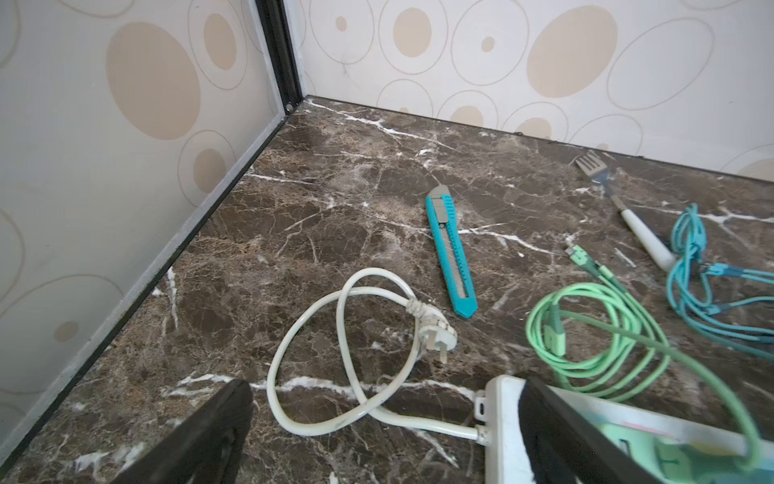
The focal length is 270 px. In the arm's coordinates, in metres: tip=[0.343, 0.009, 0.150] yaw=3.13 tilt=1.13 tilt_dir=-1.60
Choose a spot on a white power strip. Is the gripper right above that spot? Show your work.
White power strip: at (509, 468)
Going straight down, the gripper lands at: (374, 437)
Error right in the image ≈ 0.086 m
Error up in the image ≈ -0.019 m
Image right, in the arm's axes = (cos(yaw), sin(yaw)) = (cos(3.13), sin(3.13)) = (-1.000, 0.012)
Image up, in the arm's axes = (-sin(yaw), cos(yaw)) = (-0.012, -1.000)
Move = error right × image right + error up × image up = 0.086 × (-1.000, 0.012) + (-0.019) × (-0.012, -1.000) = (-0.086, 0.020) m
New position = tip + move = (0.343, 0.009) + (-0.086, 0.020) = (0.257, 0.029) m
Length of the move = √((-0.086)² + 0.020²) = 0.088 m
Lined up (within 0.02 m)? 0.088 ≥ 0.02, so no
